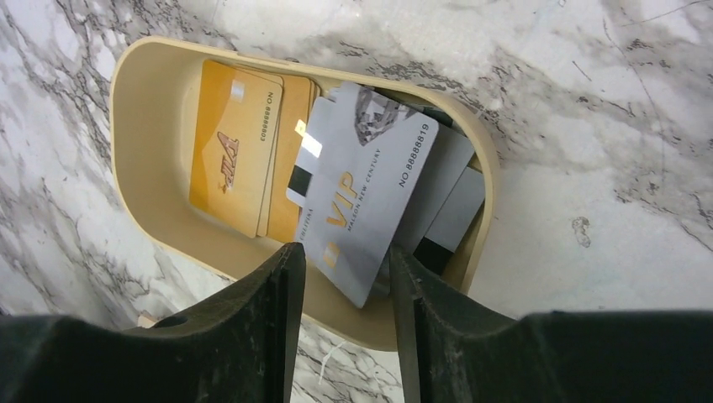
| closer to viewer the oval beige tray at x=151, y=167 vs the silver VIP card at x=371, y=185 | The silver VIP card |
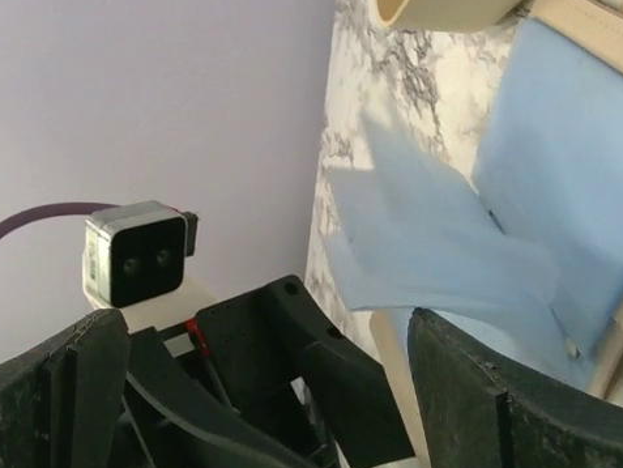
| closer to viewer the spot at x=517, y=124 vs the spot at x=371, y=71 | The spot at x=517, y=124 |
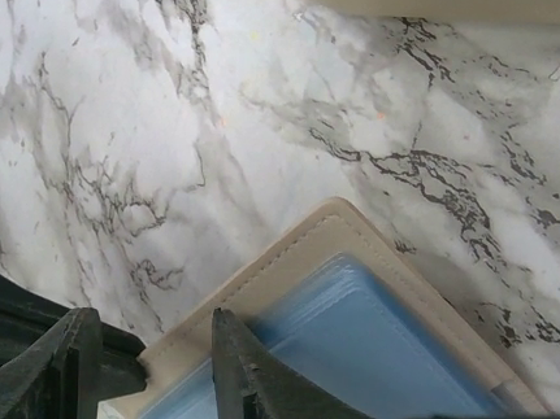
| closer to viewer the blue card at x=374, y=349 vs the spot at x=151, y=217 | The blue card at x=374, y=349 |
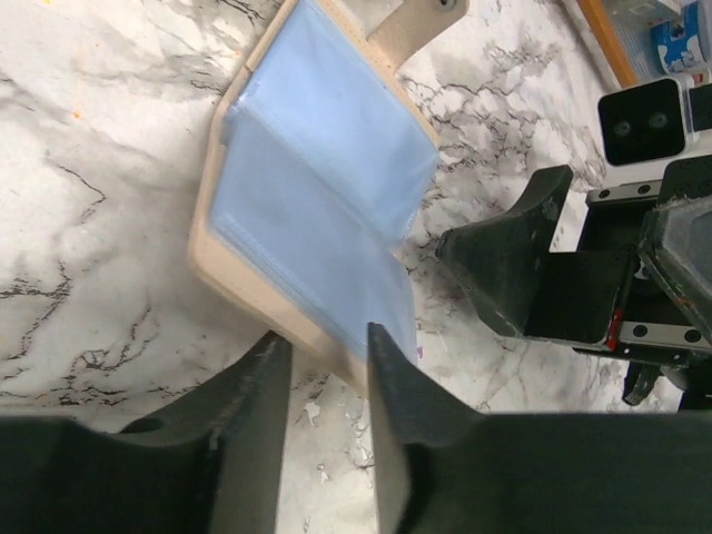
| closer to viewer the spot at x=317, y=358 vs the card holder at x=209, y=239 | The card holder at x=209, y=239 |
